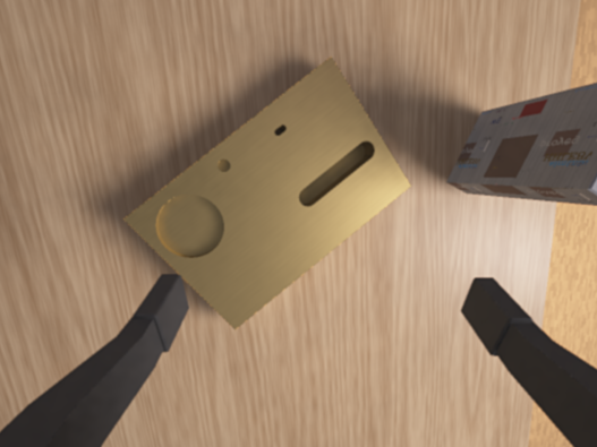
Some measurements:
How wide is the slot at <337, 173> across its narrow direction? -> ~1.2 centimetres
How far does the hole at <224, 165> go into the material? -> ~0.4 centimetres
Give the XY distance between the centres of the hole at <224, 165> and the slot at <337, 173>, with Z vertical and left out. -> ~7.0 centimetres
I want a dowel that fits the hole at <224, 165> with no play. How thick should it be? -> ~0.7 centimetres
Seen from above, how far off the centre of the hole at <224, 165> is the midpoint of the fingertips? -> ~6.0 centimetres
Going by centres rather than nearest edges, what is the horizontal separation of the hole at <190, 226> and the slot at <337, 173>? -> ~9.6 centimetres
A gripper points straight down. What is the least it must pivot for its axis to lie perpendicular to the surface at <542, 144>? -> ~90°
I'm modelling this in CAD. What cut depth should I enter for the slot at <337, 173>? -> ~1.5 centimetres
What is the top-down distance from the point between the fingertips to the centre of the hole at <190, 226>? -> ~6.0 centimetres
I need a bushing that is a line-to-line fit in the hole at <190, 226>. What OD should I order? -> ~3.9 centimetres
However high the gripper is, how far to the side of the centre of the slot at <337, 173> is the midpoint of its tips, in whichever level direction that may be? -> ~5.3 centimetres
